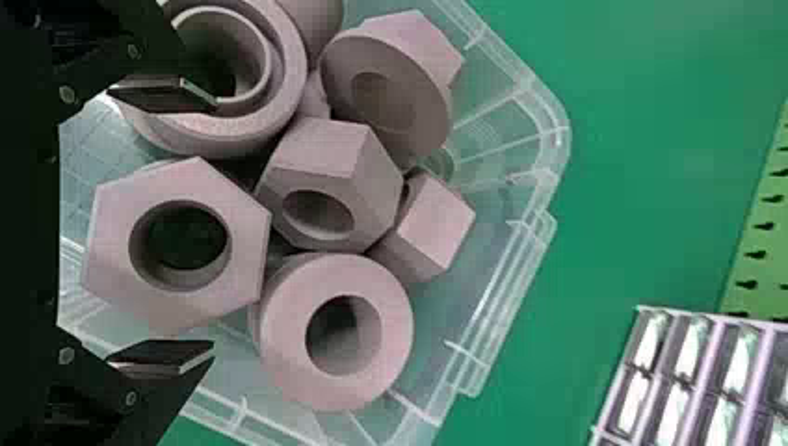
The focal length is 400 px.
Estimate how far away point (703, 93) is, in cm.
59.2
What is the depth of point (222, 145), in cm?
23.4
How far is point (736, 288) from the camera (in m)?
0.57
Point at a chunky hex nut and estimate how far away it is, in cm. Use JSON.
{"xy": [329, 186], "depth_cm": 24.2}
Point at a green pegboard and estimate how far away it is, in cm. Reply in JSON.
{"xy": [757, 292], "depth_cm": 54.7}
